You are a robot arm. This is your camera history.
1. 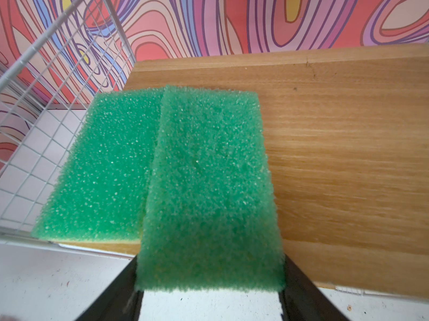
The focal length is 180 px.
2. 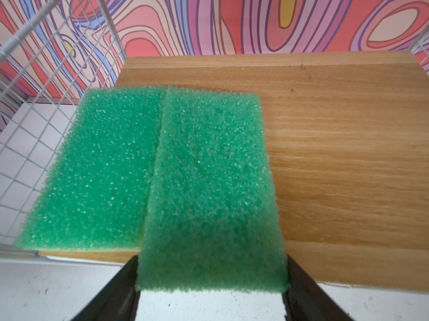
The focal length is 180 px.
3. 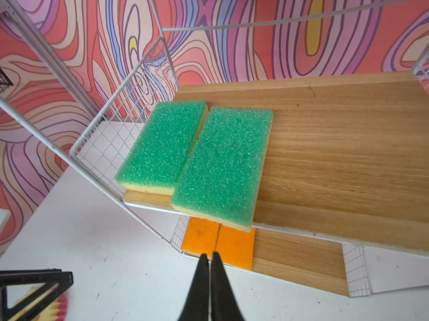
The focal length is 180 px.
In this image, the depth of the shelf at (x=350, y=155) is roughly 16.8 centimeters.
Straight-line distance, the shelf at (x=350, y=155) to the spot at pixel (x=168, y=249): 36.7 centimeters.
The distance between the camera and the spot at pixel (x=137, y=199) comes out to 18.5 centimeters.
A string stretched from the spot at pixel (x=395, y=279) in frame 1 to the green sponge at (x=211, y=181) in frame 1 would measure 10.4 centimeters.
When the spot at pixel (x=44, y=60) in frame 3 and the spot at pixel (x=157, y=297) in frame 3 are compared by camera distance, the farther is the spot at pixel (x=44, y=60) in frame 3.
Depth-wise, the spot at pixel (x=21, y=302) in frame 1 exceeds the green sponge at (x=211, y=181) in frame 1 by 21.5 centimeters.
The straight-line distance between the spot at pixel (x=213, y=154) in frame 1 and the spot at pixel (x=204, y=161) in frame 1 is 0.7 centimeters.
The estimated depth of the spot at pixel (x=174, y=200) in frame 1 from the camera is 9.6 centimeters.
